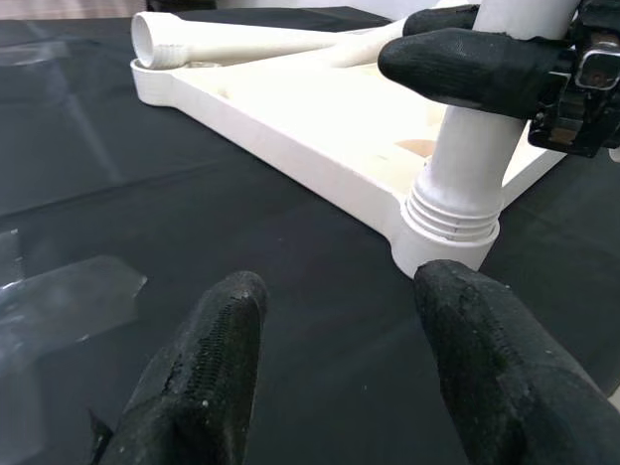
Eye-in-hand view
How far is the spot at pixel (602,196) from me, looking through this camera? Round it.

about 0.34 meters

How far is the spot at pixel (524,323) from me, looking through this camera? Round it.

about 0.07 meters

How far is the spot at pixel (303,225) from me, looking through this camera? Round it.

about 0.27 meters

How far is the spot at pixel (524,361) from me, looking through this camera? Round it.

about 0.06 meters

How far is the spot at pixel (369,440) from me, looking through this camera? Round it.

about 0.16 meters

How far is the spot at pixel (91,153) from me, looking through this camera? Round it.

about 0.32 meters

